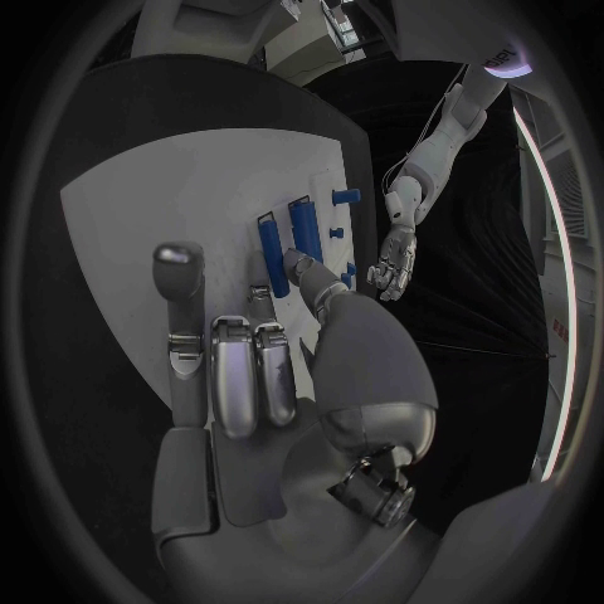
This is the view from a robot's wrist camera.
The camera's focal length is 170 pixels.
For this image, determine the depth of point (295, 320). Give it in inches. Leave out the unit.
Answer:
7.8
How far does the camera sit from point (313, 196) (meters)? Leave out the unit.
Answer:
0.205
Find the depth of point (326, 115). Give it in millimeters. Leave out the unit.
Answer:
234
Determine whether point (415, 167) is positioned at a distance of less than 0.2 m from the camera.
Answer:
No
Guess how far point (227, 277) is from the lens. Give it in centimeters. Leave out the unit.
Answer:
12.0
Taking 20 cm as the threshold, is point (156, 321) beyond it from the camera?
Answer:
No
